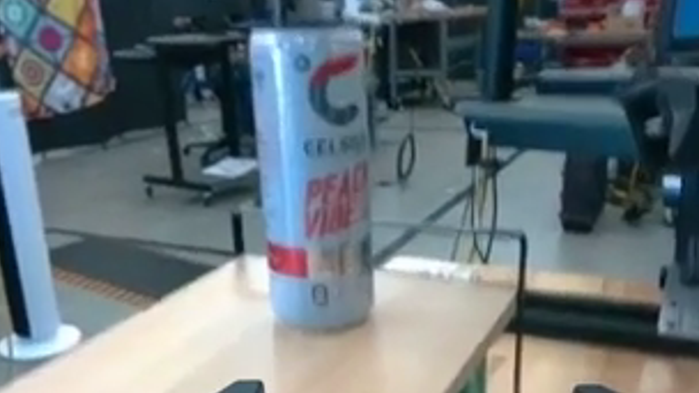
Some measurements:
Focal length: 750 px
**What depth would a depth sensor at the camera report for the spot at pixel (247, 391) in centimetres?**
10.0

**What's the range from the camera to the spot at pixel (573, 104) in centimetres?**
111.2

**How far is the spot at pixel (366, 141) from me, looking through this camera in centimetres?**
38.3

**What distance is the spot at pixel (171, 178) from the camera at in centimetres?**
465.7

**What's the camera's distance to the spot at pixel (431, 228) in centimetres?**
340.9

**Compare the depth of the spot at pixel (615, 74) and the spot at pixel (74, 17). Which is farther?**
spot at pixel (74, 17)

**How far is the spot at pixel (171, 178) to the spot at pixel (431, 228) in centimetres?**
194.8

